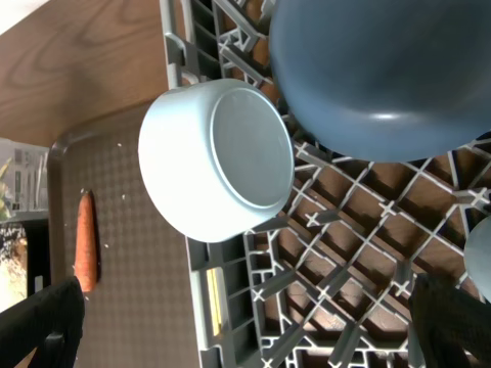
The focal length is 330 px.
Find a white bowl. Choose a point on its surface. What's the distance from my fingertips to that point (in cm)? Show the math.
Where the fingertips would meet: pixel (249, 304), depth ≈ 9.5 cm
White bowl: pixel (214, 146), depth ≈ 18.7 cm
Ahead = object depth − fingertip depth = 18.7 − 9.5 = 9.2 cm
Right of the fingertips ≈ -2.0 cm
Down from the fingertips ≈ -5.5 cm
Straight-line distance = √(ahead² + right² + down²) = √(9.2² + (-2.0)² + (-5.5)²) = 10.9 cm
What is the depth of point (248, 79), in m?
0.361
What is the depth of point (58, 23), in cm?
54.9
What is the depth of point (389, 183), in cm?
30.6
